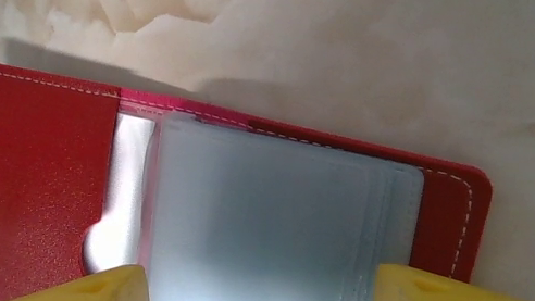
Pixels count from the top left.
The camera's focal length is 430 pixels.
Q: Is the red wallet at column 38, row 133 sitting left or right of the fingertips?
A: Left
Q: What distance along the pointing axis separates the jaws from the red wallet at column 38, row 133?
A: 5.1 centimeters
